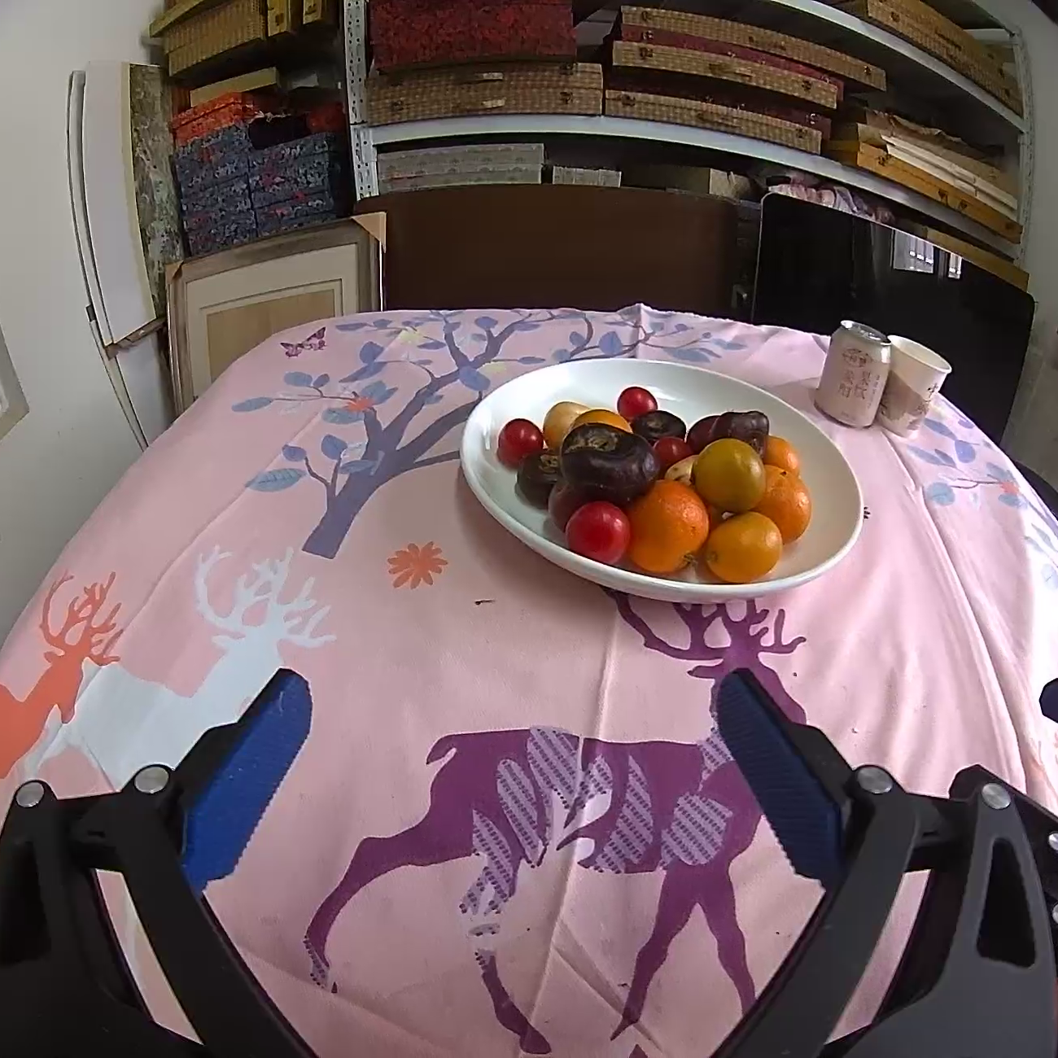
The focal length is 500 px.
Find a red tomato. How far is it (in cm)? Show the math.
Location: (599, 526)
Edge pixels: (571, 517), (628, 545)
Size in the image = sqrt((628 - 571)^2 + (545 - 517)^2) = 64 px
Actual size ≈ 2.8 cm
Distance from the camera = focal length * actual size / size in the image = 500 * 2.8 / 64 = 21.9 cm
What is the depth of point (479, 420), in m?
0.320
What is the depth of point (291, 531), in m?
0.287
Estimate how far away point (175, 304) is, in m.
1.023
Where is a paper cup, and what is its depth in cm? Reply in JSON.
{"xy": [915, 376], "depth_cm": 33.0}
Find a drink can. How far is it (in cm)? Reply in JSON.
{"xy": [856, 365], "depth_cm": 35.0}
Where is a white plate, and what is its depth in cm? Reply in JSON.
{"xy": [684, 391], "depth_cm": 37.9}
